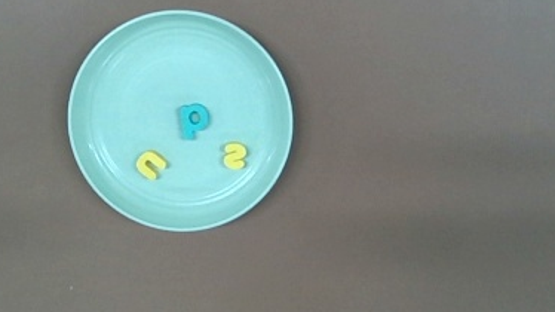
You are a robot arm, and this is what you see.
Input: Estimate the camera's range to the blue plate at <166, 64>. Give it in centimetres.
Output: about 51.6cm
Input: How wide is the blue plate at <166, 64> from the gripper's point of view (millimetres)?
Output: about 197mm
